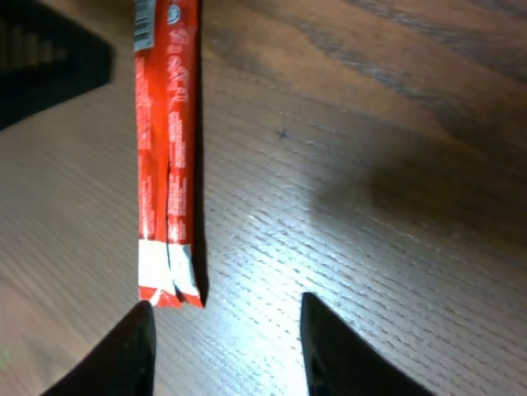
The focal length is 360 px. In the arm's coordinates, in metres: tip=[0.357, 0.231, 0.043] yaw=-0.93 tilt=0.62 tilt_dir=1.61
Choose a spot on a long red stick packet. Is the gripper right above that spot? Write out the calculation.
Long red stick packet: at (167, 56)
Where the gripper would land: (287, 274)
Gap right in the image ≈ -0.049 m
Gap up in the image ≈ 0.086 m
Image right, in the arm's axes = (cos(yaw), sin(yaw)) = (cos(-0.93), sin(-0.93)) = (0.598, -0.802)
Image up, in the arm's axes = (-sin(yaw), cos(yaw)) = (0.802, 0.598)
Move = gap right × image right + gap up × image up = -0.049 × (0.598, -0.802) + 0.086 × (0.802, 0.598) = (0.040, 0.091) m
Goal = tip + move = (0.357, 0.231) + (0.040, 0.091) = (0.397, 0.322) m
Length of the move = √(0.040² + 0.091²) = 0.099 m
Lined up (within 0.02 m)? 0.099 ≥ 0.02, so no
